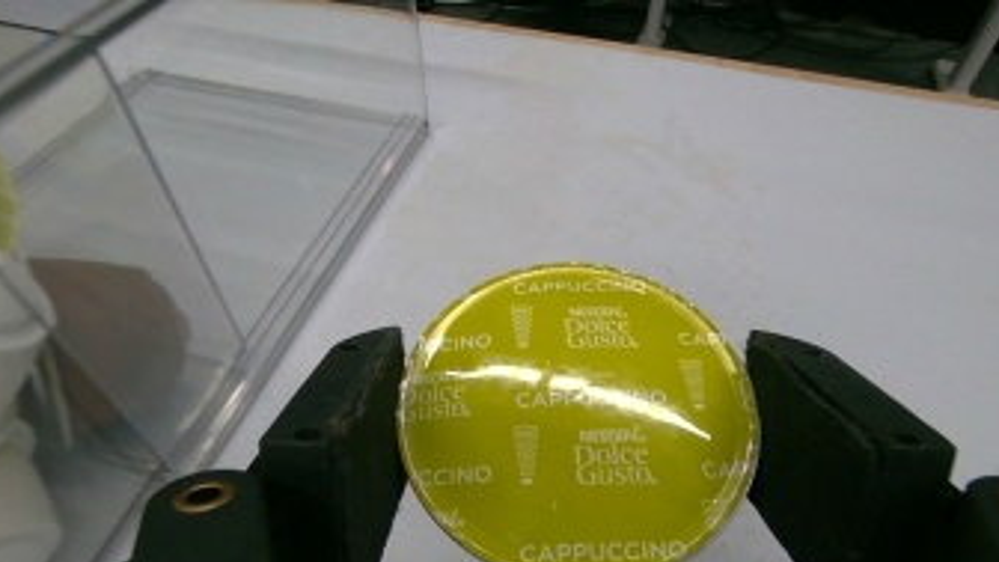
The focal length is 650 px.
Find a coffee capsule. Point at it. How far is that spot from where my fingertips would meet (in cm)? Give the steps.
Where the fingertips would meet: pixel (570, 394), depth ≈ 11.2 cm
Coffee capsule: pixel (578, 426), depth ≈ 8.1 cm
Forward = object depth − fingertip depth = 8.1 − 11.2 = -3.1 cm
Right of the fingertips ≈ -0.1 cm
Down from the fingertips ≈ 0.2 cm
Straight-line distance = √(forward² + right² + down²) = √((-3.1)² + (-0.1)² + 0.2²) = 3.1 cm
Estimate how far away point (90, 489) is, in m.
0.171
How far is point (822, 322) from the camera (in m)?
0.225
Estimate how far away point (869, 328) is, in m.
0.225
